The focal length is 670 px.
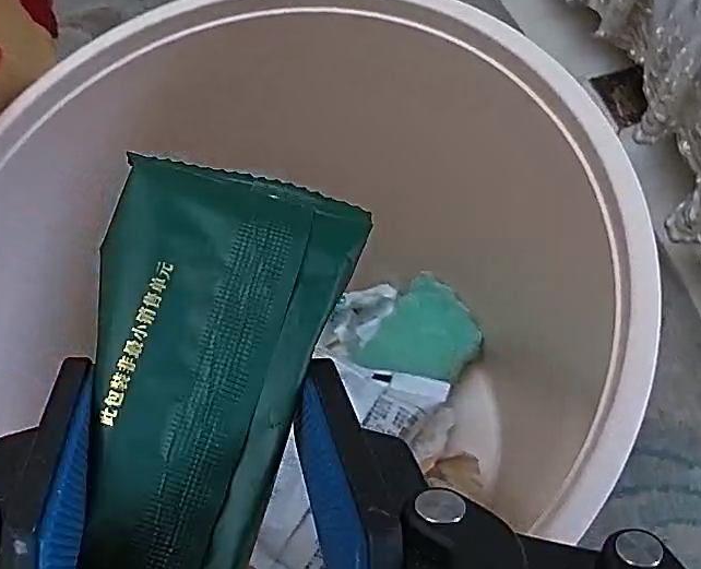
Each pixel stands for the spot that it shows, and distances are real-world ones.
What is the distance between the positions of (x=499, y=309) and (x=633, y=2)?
40.2 cm

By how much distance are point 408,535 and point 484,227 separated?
25.7 cm

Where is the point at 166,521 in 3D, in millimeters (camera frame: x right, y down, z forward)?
(-28, 39, 102)

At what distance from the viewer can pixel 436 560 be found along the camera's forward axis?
78mm

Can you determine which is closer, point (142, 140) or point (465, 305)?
point (142, 140)

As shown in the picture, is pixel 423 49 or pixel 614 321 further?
pixel 423 49

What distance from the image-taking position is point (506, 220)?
0.297m

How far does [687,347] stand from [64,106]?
55.7 cm

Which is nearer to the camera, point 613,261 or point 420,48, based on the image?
point 613,261

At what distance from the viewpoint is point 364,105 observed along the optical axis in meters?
0.296

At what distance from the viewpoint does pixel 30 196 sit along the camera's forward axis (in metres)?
0.268

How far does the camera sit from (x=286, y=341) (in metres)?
0.114

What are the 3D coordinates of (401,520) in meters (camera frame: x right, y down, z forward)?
(0.008, 0.030, 0.083)

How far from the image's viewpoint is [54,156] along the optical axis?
27.1 centimetres

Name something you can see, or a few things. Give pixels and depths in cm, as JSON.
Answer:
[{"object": "green scrap", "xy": [430, 326], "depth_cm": 41.1}, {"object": "dark green snack wrapper", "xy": [217, 384], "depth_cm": 10.8}, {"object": "open bin", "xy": [604, 329], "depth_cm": 19.6}]

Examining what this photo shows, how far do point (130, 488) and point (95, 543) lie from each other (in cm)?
1.1

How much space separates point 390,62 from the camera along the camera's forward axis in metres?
0.267

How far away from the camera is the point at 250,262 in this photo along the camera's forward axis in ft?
0.385
